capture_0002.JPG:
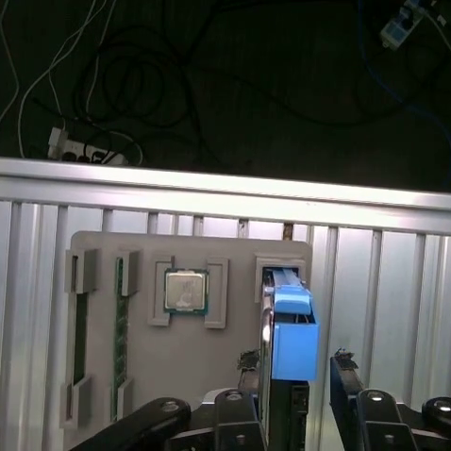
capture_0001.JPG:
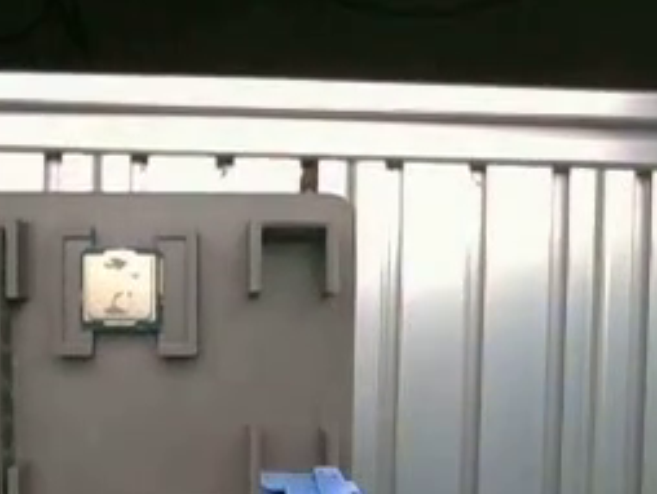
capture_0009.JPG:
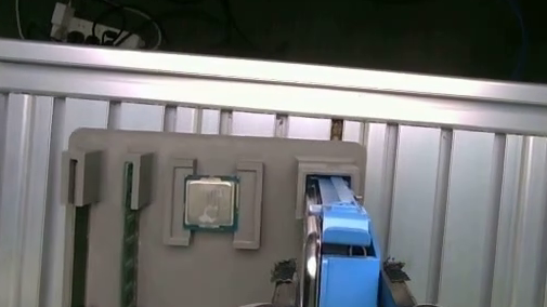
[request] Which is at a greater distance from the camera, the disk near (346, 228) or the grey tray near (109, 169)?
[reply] The grey tray.
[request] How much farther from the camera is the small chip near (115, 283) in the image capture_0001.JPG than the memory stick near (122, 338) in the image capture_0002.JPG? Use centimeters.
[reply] 15.1 centimeters.
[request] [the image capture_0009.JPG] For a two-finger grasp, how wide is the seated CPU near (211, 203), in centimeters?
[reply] 3.6 centimeters.
